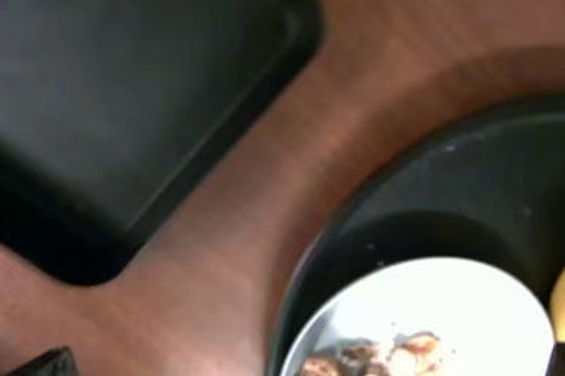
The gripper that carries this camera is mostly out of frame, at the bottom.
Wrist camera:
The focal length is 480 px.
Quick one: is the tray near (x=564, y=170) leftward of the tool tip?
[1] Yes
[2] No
[2]
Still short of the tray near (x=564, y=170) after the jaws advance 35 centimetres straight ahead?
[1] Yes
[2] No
[2]
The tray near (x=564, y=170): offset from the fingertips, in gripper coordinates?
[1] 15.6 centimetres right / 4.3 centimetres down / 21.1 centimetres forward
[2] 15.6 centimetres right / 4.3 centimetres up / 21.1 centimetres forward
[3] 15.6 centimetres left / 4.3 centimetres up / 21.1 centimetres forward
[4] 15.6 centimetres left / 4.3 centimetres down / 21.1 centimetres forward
[1]
